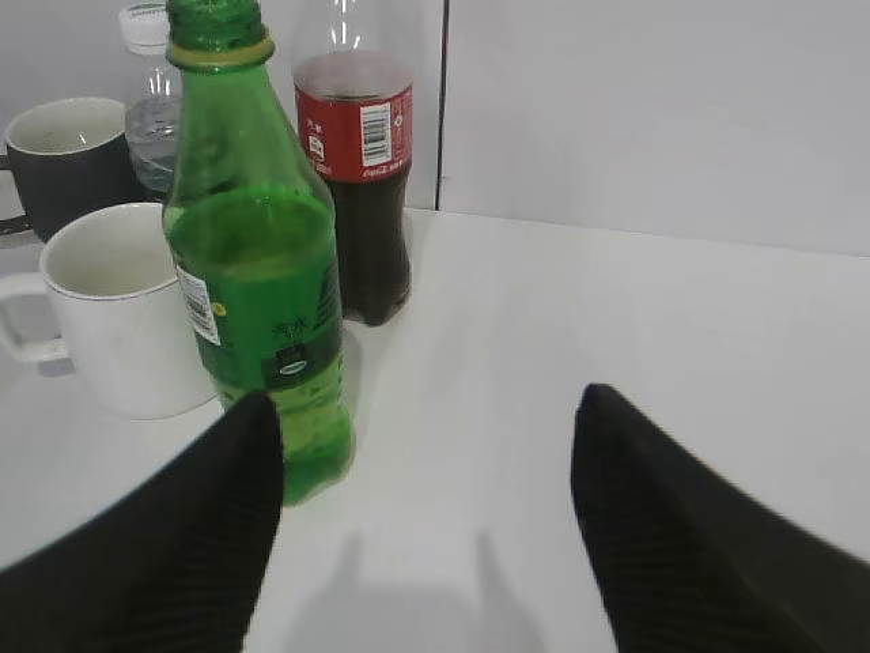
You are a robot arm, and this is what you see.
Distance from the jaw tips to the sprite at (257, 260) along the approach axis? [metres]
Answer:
0.101 m.
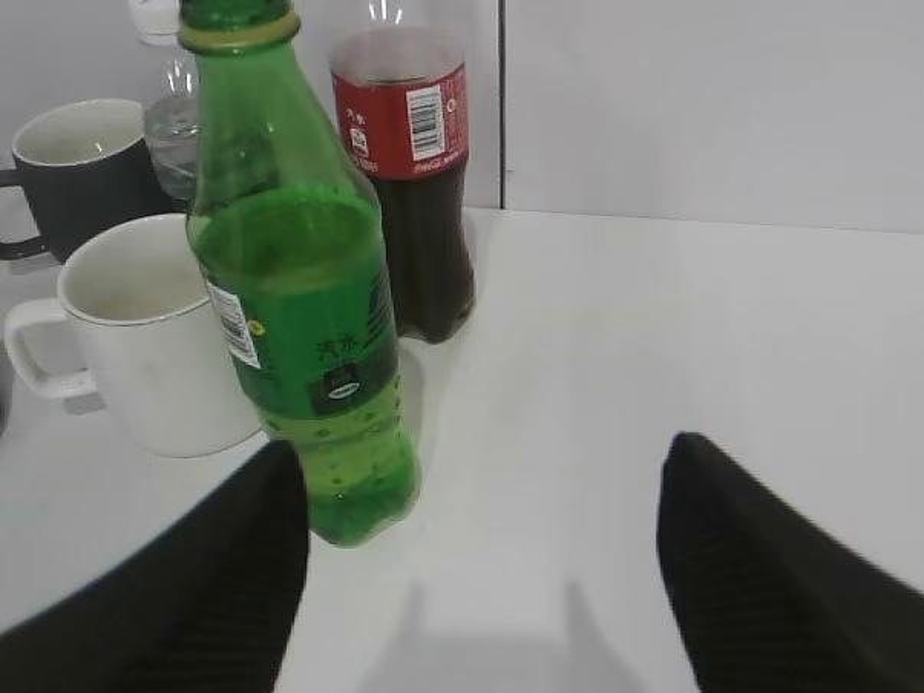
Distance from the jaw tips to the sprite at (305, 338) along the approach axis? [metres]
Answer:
0.105 m.
